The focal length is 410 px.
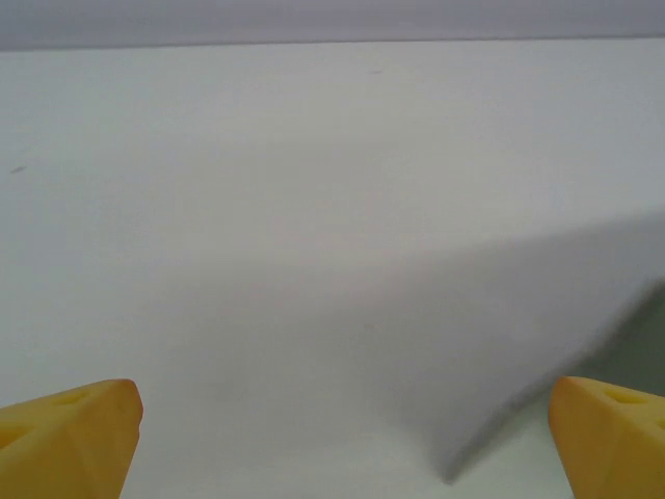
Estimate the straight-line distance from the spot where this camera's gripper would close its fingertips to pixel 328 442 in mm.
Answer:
125

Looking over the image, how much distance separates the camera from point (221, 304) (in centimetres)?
23.9

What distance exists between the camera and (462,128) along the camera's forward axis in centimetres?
34.2

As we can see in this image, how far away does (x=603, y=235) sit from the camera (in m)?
0.287

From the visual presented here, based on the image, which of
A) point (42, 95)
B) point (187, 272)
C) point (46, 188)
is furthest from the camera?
point (42, 95)

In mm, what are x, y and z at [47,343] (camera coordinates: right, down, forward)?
(-154, 51, 220)

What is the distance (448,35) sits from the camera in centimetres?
42.7

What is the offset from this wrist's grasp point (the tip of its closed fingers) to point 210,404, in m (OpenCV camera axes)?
(-0.063, 0.045, 0.115)

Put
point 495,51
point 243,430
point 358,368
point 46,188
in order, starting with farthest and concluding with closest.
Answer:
point 495,51
point 46,188
point 358,368
point 243,430

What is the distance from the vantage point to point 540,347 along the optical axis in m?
0.237

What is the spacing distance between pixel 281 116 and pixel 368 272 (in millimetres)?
159

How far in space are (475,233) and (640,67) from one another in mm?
312

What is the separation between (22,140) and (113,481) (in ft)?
1.027

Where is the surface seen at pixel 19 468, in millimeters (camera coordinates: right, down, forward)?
(-47, 33, 61)

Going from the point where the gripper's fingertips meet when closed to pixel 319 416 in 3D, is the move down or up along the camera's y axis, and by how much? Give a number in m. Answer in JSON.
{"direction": "down", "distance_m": 0.051}

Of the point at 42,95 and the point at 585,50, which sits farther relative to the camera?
the point at 585,50

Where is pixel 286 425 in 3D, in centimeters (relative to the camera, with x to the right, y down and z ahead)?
(-2.2, 8.9, 20.5)

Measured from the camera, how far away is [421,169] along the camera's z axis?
311 millimetres

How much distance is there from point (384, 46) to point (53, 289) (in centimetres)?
35.5

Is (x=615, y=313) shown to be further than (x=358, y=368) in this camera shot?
Yes

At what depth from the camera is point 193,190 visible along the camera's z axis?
28.5cm

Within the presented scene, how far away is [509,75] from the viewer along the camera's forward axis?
0.391m

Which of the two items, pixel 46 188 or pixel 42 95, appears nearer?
pixel 46 188

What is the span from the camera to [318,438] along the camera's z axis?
0.665 feet

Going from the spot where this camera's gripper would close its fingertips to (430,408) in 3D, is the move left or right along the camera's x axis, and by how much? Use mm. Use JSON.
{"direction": "right", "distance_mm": 51}

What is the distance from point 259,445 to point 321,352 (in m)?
0.056

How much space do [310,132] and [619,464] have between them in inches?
11.59
